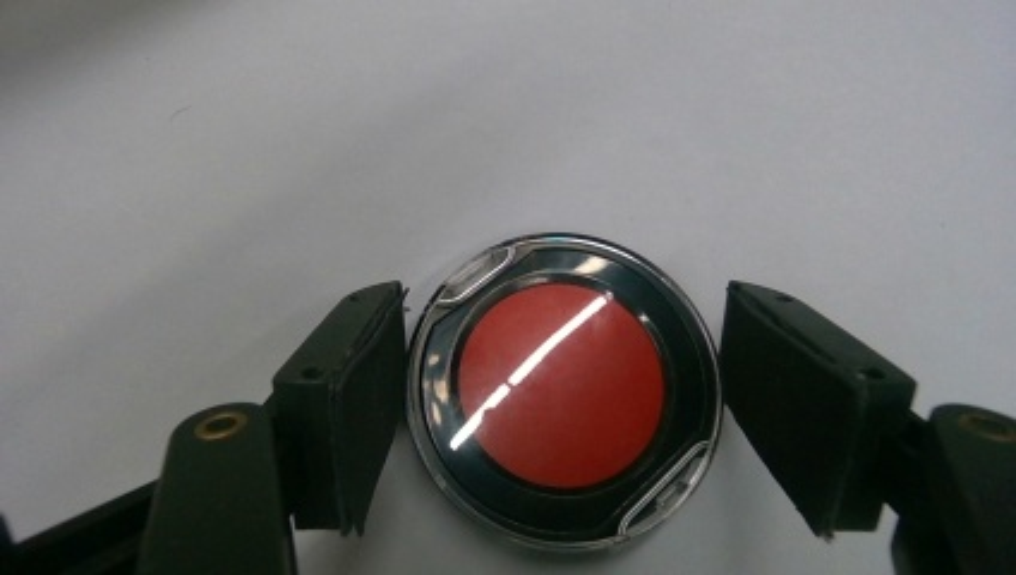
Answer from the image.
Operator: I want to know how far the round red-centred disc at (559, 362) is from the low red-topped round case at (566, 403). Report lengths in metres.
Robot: 0.007 m
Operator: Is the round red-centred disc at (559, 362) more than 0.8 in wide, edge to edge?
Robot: yes
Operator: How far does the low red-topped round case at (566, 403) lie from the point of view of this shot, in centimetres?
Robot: 8.6 cm
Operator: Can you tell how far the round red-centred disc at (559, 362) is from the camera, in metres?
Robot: 0.089 m
